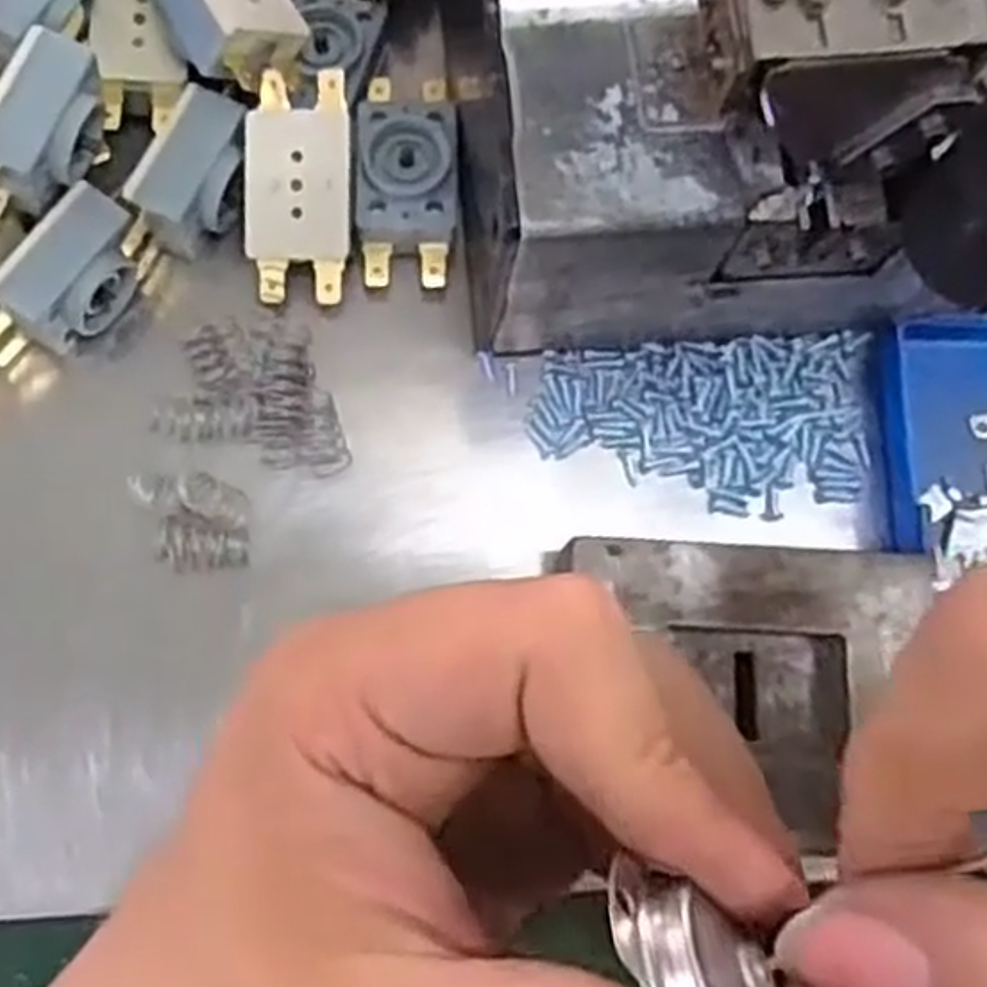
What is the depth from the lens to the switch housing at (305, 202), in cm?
31.0
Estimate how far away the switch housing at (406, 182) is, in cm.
31.7
